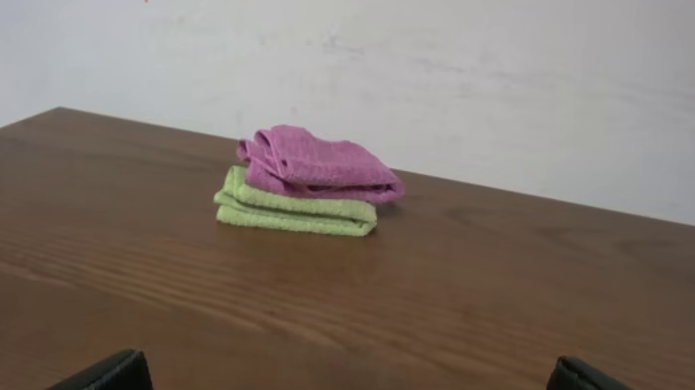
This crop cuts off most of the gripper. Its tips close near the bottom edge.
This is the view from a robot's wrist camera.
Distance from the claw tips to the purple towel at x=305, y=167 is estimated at 33.8 centimetres.
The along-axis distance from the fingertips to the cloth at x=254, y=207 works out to 32.7 centimetres.
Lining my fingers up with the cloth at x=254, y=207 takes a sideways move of 9.2 centimetres to the left.
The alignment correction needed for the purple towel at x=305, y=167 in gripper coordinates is 3.9 centimetres to the left and 6.5 centimetres down.
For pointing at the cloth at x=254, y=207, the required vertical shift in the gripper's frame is down.
